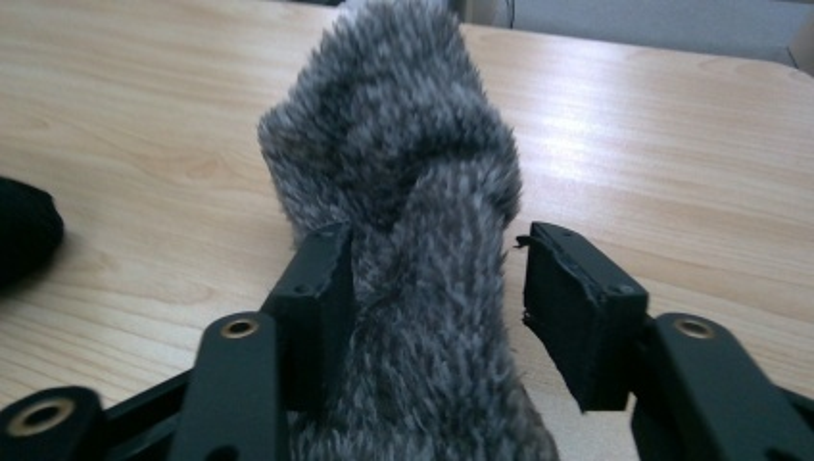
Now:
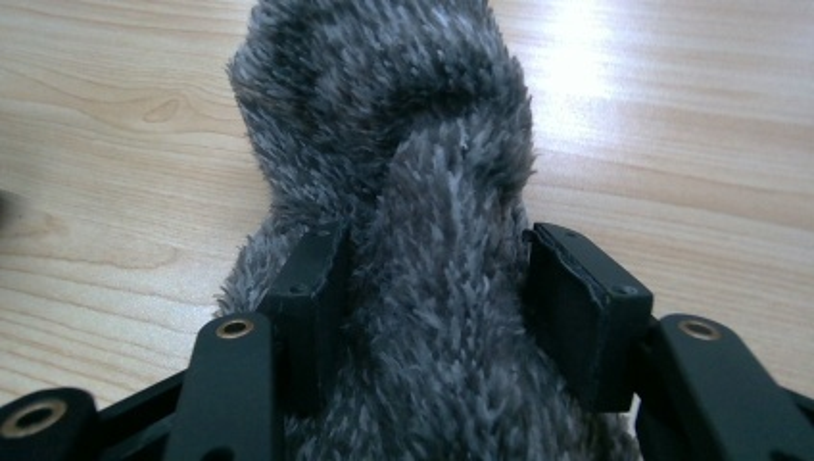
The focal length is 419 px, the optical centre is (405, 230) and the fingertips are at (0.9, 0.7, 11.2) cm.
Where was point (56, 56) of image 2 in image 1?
[115, 116]
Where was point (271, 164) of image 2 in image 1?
[296, 205]
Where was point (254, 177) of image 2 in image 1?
[280, 231]
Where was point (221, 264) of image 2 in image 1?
[249, 303]
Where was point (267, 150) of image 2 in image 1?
[293, 194]
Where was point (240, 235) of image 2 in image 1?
[267, 280]
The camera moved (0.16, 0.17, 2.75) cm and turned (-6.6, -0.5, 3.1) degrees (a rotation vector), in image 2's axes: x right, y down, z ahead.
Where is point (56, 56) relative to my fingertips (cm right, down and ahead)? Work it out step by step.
In image 1: (115, 116)
Lens distortion: small
Without the rotation = (115, 116) rotated by (6.6, 0.5, -3.1) degrees = (103, 80)
Disparity in x = 103 - 56 = 47 px
Pixels from centre = 103 - 405 = -302 px
Depth = (focal length · move right - pixels from centre · move ahead) / disparity = (419 · 0.16 - (-302) · 2.75) / 47 = (67.04 - (-830.5)) / 47 = 897.54 / 47 = 19.1 cm
Right of the camera ≈ -16.1 cm
Down from the camera ≈ -8.0 cm
Offset = (right, down, depth) - fingertips = (-16.1, -8.0, 19.1) - (0.9, 0.7, 11.2) = (-17.0, -8.7, 7.9) cm
Would the fingertips close on that exact spot? no
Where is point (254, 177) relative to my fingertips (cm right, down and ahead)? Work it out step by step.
In image 1: (280, 231)
Lens distortion: small
Without the rotation = (280, 231) rotated by (6.6, 0.5, -3.1) degrees = (282, 189)
Disparity in x = 282 - 254 = 28 px
Pixels from centre = 282 - 405 = -123 px
Depth = (focal length · move right - pixels from centre · move ahead) / disparity = (419 · 0.16 - (-123) · 2.75) / 28 = (67.04 - (-338.25)) / 28 = 405.29 / 28 = 14.5 cm
Right of the camera = (x - centre x) · depth / focal length = (254 - 405) · 14.5 / 419 = -5.2 cm
Down from the camera = (y - centre y) · depth / focal length = (177 - 230) · 14.5 / 419 = -1.8 cm
Offset = (right, down, depth) - fingertips = (-5.2, -1.8, 14.5) - (0.9, 0.7, 11.2) = (-6.1, -2.5, 3.3) cm
Would the fingertips close on that exact spot? no
